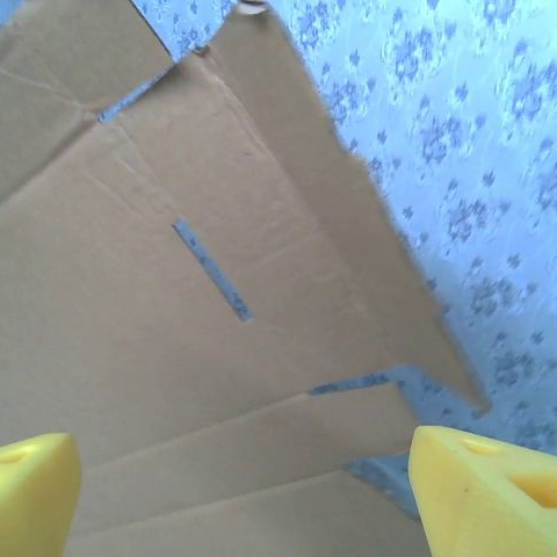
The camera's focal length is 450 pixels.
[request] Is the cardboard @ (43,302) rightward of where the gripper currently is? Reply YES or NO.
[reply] NO
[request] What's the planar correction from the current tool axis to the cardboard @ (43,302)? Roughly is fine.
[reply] left: 11 cm, then down: 4 cm
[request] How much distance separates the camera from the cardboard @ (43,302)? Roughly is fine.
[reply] 24 cm
